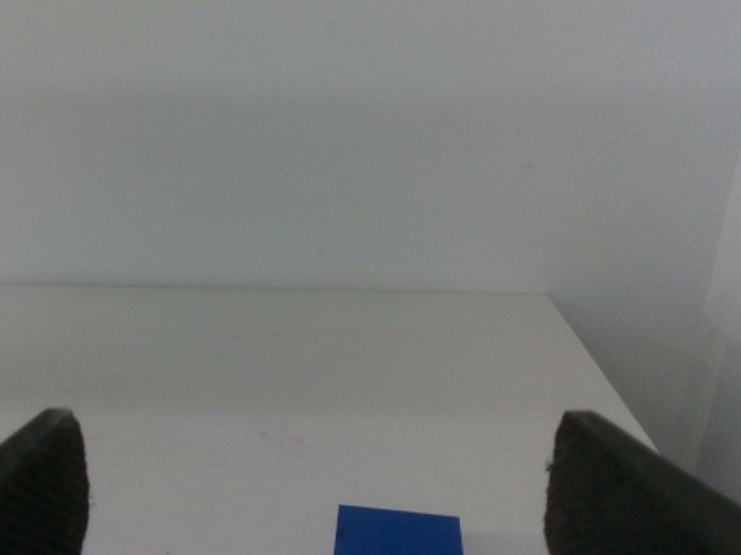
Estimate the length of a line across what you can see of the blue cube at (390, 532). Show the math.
Actual span ≈ 5.2 cm
Opposite edges: (336, 532), (460, 532)
Apparent span = 460 − 336 = 124 px
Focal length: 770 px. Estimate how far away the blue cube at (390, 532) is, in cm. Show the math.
Distance = focal length × actual span / apparent span = 770 × 5.2 / 124 = 32.3 cm
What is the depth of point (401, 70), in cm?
59.9
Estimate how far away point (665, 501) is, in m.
0.088
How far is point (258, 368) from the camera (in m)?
0.537
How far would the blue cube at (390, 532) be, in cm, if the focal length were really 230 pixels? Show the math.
Distance = focal length × actual span / apparent span = 230 × 5.2 / 124 = 9.6 cm
